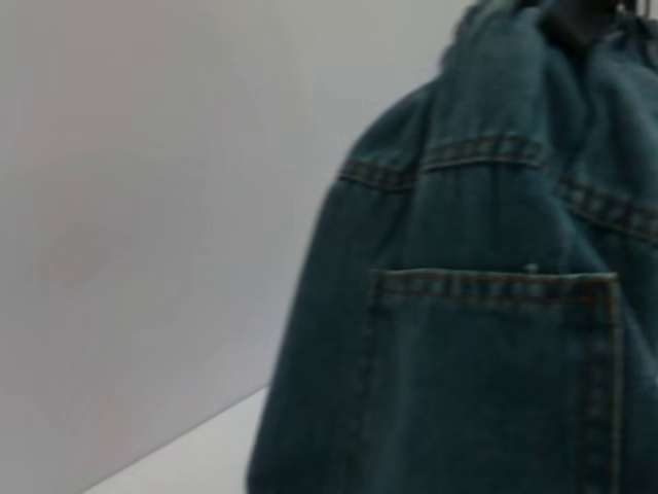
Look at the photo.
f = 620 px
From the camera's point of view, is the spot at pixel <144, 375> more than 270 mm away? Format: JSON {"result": true}
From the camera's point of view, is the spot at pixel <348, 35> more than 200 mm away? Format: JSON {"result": true}
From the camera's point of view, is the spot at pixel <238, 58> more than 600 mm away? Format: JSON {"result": false}
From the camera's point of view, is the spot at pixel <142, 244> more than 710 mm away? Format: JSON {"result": false}
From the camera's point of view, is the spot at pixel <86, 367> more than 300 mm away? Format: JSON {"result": true}
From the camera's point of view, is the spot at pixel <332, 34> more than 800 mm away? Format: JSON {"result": false}
